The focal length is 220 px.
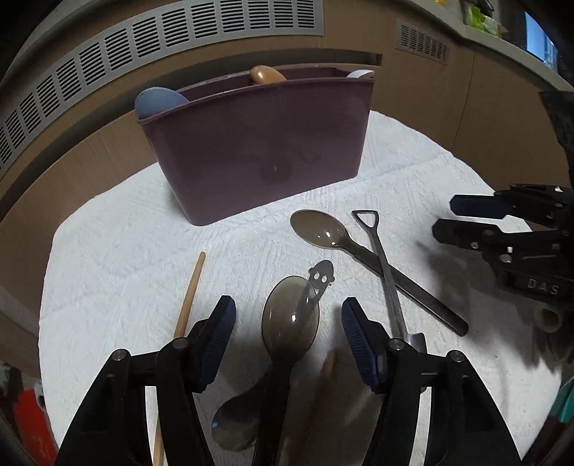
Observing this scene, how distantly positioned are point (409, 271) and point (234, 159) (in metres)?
0.150

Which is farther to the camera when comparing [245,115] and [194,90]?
[194,90]

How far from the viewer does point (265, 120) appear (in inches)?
5.27

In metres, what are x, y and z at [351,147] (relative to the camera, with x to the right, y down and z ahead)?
(0.057, -0.086, 0.182)

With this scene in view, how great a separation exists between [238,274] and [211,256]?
0.091 ft

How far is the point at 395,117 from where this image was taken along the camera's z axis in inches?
17.03

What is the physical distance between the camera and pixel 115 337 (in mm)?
117

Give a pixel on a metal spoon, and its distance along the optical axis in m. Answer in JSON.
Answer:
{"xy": [233, 426], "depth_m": 0.087}

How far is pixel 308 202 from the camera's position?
0.628 feet

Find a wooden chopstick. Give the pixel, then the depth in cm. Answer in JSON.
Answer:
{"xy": [187, 315], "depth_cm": 13.0}

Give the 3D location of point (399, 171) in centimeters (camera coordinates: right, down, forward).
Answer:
(12.6, -7.9, 21.8)

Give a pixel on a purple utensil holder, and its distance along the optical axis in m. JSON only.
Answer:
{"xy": [258, 143], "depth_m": 0.146}

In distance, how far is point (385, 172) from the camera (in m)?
0.217

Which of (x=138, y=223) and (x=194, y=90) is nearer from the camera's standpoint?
(x=194, y=90)

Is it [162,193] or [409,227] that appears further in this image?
[162,193]

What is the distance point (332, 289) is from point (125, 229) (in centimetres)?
20.8

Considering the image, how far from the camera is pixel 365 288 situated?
5.47 inches

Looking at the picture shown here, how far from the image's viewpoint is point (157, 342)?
0.388ft

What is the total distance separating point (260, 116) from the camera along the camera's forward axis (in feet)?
0.427

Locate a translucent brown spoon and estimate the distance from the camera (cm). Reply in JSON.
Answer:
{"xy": [290, 322], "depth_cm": 11.5}

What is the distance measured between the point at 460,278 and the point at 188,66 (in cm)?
37.0
